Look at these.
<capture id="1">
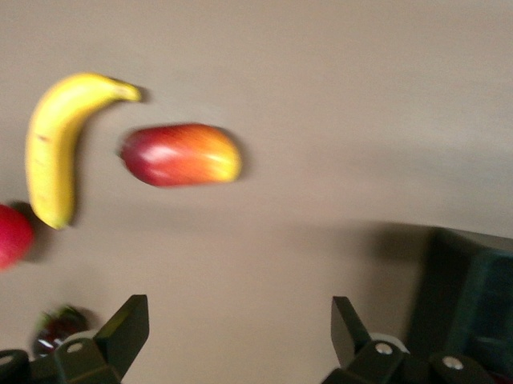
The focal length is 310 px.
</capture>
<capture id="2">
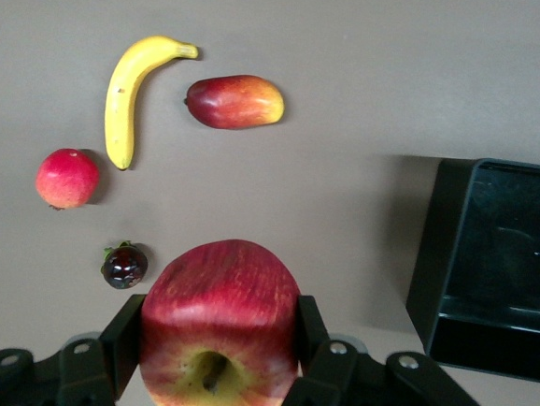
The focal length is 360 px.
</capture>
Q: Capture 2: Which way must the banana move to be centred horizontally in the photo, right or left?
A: right
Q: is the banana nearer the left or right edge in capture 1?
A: left
